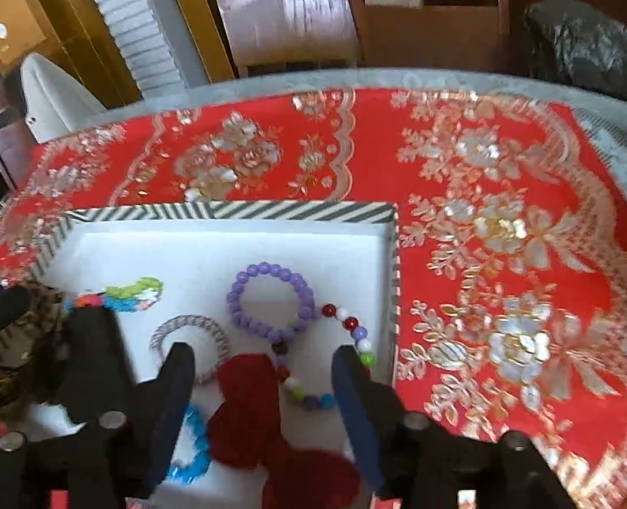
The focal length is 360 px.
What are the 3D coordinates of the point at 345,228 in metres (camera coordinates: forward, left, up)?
(0.271, -0.025, 0.020)

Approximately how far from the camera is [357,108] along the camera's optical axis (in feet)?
1.292

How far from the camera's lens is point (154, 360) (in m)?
0.233

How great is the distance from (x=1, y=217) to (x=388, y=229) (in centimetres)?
59.5

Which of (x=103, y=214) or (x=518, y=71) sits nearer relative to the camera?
(x=103, y=214)

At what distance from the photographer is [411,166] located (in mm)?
322

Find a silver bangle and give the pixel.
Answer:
(189, 335)

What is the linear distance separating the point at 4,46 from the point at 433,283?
144.9cm

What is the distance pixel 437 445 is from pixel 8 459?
98 mm

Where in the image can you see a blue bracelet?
[192, 450]

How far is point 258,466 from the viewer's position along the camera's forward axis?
0.594 feet

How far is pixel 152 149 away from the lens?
420 millimetres

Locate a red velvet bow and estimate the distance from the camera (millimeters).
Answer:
[253, 410], 176 millimeters

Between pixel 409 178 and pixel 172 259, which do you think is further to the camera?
pixel 409 178

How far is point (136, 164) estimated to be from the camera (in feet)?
1.327

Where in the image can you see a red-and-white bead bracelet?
(345, 329)

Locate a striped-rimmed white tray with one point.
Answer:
(230, 211)

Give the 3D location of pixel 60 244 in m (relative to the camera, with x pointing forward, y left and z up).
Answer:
(0.301, 0.262, 0.012)

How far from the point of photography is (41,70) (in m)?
0.632

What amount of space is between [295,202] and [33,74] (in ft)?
2.996

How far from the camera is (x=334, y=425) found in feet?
0.638

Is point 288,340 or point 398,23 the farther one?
point 398,23

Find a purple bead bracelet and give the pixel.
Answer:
[270,294]
